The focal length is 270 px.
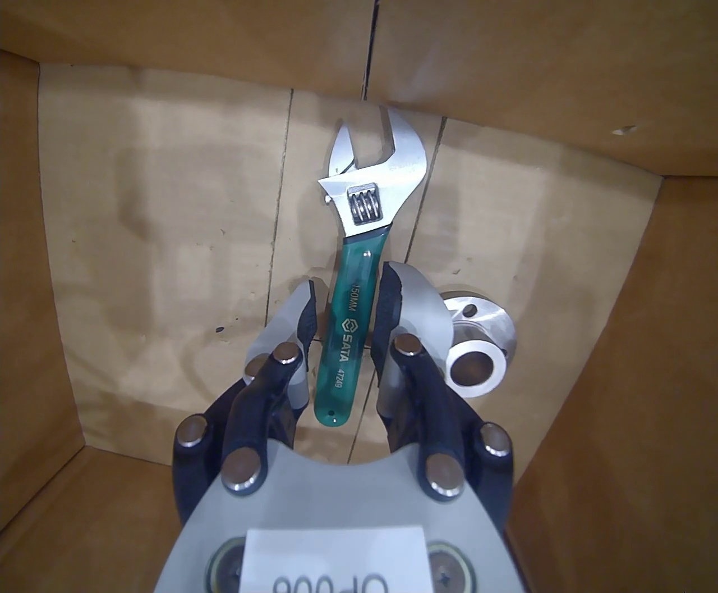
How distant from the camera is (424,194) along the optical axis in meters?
0.120

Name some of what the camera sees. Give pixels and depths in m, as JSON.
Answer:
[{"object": "metal flange", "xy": [477, 349], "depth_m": 0.124}, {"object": "box", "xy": [140, 225], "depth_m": 0.122}, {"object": "wrench", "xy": [359, 225], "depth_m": 0.115}]

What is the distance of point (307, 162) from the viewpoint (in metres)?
0.117

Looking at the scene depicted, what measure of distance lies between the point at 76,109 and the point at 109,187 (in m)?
0.037

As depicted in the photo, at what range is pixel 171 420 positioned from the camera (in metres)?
0.152

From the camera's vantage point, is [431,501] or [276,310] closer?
[431,501]

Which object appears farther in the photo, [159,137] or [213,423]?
[159,137]

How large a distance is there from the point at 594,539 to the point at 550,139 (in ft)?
0.626

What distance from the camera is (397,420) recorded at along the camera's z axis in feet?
0.251

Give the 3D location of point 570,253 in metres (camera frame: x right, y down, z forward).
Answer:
(0.108, -0.015, 0.126)

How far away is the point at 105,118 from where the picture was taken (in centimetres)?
10.9

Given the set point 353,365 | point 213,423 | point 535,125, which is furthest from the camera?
point 353,365

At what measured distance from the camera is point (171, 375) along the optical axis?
0.143 m

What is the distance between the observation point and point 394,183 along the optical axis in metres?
0.111

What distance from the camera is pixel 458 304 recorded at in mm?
128

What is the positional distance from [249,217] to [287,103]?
0.051 metres

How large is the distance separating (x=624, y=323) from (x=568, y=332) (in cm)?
2.6

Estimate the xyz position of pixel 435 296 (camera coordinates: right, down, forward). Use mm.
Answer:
(31, 4, 100)
